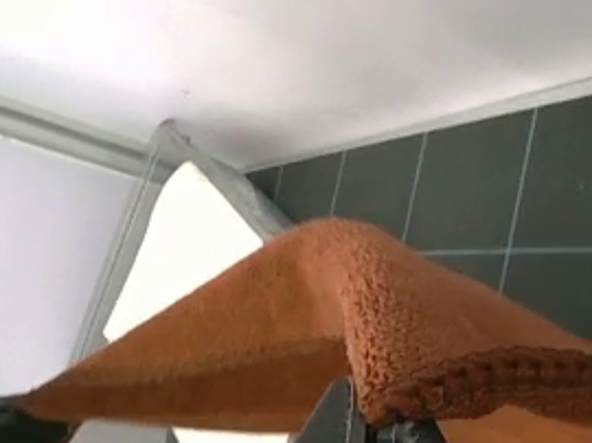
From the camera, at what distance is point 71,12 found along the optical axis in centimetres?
55.7

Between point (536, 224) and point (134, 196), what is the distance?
1.538ft

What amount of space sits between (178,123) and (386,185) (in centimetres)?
23.3

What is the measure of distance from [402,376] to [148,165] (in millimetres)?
692

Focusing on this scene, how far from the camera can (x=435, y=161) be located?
0.548 meters

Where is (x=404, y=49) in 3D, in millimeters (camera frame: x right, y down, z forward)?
(61, -95, 484)

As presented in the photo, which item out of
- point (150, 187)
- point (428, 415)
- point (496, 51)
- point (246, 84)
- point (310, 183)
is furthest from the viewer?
point (150, 187)

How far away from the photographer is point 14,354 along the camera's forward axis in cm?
82.0

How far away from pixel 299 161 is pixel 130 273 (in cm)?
18.2

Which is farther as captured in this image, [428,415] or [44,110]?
[44,110]

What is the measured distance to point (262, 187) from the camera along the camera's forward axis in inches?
30.47

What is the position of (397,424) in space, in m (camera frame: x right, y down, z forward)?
(0.014, 0.029, 0.119)

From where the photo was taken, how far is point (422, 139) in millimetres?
570

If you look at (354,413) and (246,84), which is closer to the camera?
(354,413)

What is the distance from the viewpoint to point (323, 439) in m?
0.111

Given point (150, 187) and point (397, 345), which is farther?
point (150, 187)

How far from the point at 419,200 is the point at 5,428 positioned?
0.319 meters

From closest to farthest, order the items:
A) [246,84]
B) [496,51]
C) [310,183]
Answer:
[496,51] < [246,84] < [310,183]

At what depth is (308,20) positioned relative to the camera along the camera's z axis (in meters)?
0.482

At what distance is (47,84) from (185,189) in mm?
137

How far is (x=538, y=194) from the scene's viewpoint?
17.87 inches

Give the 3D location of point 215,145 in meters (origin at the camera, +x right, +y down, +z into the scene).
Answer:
(-0.070, -0.066, 0.792)

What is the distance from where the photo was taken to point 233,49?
55.2 centimetres
